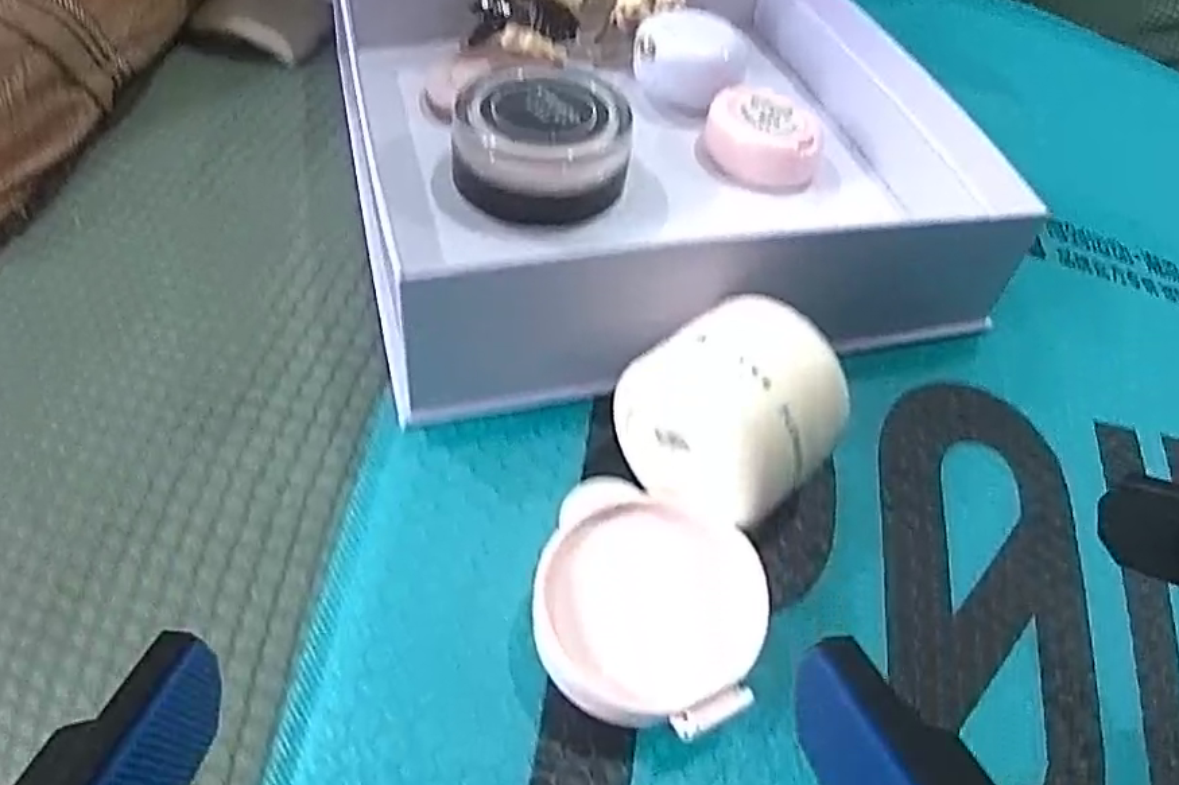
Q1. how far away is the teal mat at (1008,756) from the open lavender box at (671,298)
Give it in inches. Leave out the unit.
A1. 6.4

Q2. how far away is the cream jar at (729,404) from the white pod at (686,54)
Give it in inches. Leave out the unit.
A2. 7.3

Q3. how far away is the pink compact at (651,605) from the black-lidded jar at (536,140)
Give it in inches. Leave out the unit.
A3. 6.3

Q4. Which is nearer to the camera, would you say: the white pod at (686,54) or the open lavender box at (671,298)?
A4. open lavender box

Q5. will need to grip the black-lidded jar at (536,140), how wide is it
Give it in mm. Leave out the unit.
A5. 63

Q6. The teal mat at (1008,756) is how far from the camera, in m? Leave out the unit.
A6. 0.187

